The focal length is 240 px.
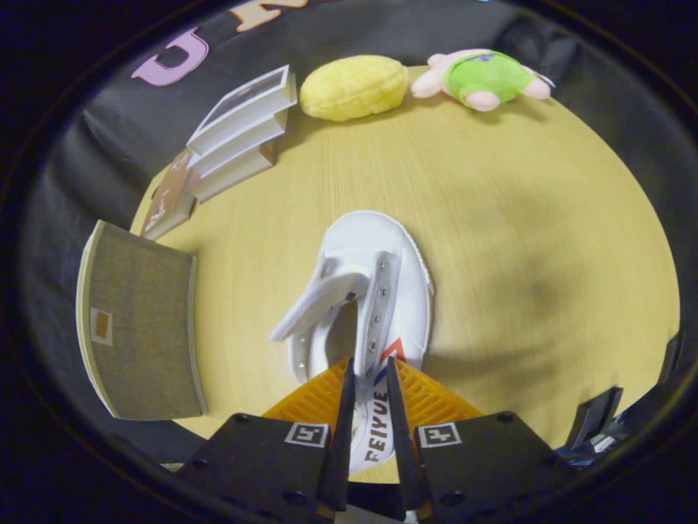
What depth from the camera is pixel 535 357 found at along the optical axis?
0.137 meters

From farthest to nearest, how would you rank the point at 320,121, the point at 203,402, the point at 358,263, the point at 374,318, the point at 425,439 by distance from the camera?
the point at 320,121 → the point at 203,402 → the point at 358,263 → the point at 374,318 → the point at 425,439

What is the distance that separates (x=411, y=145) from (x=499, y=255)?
17.9 centimetres

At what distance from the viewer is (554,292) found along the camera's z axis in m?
0.147

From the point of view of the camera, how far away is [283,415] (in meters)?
0.080

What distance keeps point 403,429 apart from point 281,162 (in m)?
0.364

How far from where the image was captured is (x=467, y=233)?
0.629 feet

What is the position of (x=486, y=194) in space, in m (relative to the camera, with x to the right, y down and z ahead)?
(0.131, -0.077, 0.195)

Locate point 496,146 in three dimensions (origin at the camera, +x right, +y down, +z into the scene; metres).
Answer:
(0.163, -0.158, 0.207)

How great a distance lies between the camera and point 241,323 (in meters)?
0.250

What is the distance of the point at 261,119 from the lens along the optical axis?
257mm

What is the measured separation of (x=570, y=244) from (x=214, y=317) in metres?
0.411

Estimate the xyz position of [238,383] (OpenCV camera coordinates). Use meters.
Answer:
(-0.139, 0.163, 0.228)

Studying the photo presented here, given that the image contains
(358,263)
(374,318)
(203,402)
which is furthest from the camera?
(203,402)

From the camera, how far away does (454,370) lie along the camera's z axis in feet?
0.529

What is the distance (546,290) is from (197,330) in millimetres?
412

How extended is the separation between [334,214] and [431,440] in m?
0.235

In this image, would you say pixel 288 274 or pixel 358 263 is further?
pixel 288 274

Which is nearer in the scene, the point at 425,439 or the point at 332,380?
the point at 425,439

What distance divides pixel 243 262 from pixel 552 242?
33.6cm

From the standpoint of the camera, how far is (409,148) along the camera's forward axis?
245 millimetres

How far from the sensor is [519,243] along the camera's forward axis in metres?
0.171

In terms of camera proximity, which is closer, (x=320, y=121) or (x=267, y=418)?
(x=267, y=418)
